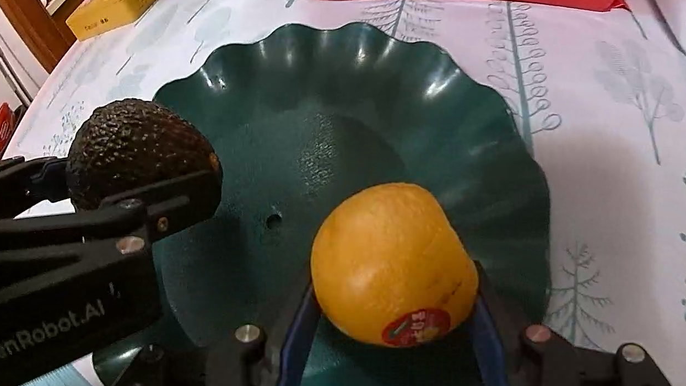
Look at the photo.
When a scanner sweeps this picture from top to bottom, does it reach the avocado located at (131, 143) earlier than the orange located at (391, 269)? Return JSON.

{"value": "yes"}

If the orange located at (391, 269) stays put and the avocado located at (131, 143) is nudged so they separate, which way is the avocado located at (131, 143) nudged, right or left, as the camera sees it? Return JSON.

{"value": "left"}

